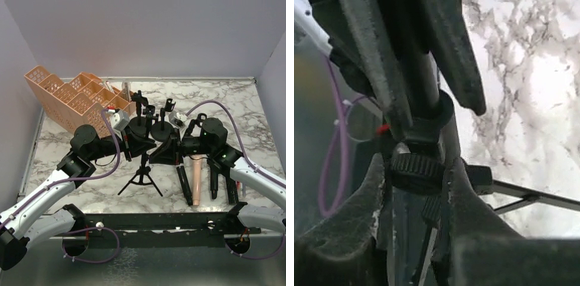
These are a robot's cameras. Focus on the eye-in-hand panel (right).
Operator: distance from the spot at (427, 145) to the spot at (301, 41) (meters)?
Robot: ~0.716 m
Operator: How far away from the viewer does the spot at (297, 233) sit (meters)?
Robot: ~0.521 m
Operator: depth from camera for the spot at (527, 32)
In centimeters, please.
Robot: ~51.6 cm
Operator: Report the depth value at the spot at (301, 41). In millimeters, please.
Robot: ~770 mm
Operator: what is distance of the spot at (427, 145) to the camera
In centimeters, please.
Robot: ~13.5 cm
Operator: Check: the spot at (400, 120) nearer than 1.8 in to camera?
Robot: Nope
